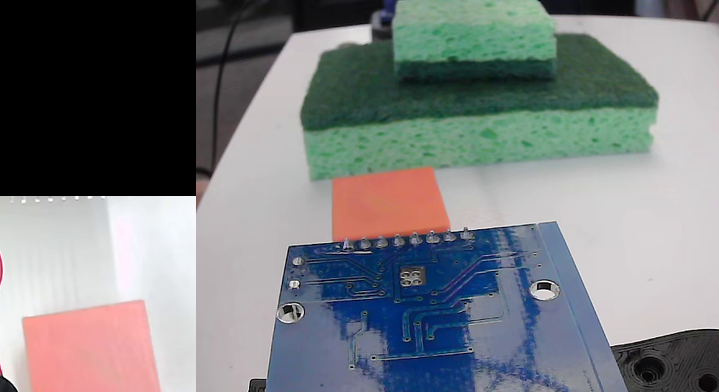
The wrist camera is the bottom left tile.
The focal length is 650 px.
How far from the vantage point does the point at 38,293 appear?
318 millimetres

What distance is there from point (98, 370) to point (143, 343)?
0.02 metres

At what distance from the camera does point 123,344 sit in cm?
26.3

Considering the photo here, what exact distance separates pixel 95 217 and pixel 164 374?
0.292ft

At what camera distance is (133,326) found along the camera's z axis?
266 mm

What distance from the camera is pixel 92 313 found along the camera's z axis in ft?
0.88

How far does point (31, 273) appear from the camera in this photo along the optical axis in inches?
12.63

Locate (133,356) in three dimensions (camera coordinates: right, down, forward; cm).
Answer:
(1.5, 2.5, 26.2)

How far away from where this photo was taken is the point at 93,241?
1.075ft

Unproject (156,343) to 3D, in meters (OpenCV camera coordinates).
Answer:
(0.028, 0.024, 0.312)

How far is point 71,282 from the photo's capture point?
32.0 cm

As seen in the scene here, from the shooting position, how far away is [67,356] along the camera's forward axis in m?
0.26

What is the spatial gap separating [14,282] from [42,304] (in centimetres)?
1.8

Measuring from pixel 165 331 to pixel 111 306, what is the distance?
2.16 inches

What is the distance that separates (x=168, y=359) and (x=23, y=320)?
0.08 meters

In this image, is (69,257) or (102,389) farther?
(69,257)

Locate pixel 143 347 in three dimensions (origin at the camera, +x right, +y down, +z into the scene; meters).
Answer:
(0.019, 0.022, 0.263)

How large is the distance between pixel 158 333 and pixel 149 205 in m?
0.07

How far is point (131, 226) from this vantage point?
0.33m
